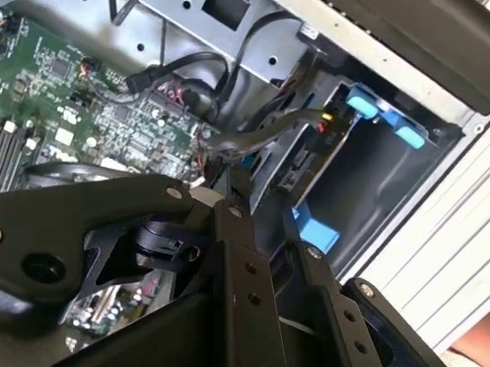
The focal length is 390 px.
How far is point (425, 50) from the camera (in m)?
0.18
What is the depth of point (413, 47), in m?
0.18
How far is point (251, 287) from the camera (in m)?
0.09
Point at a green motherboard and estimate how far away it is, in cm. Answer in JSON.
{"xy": [23, 71], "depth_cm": 31.9}
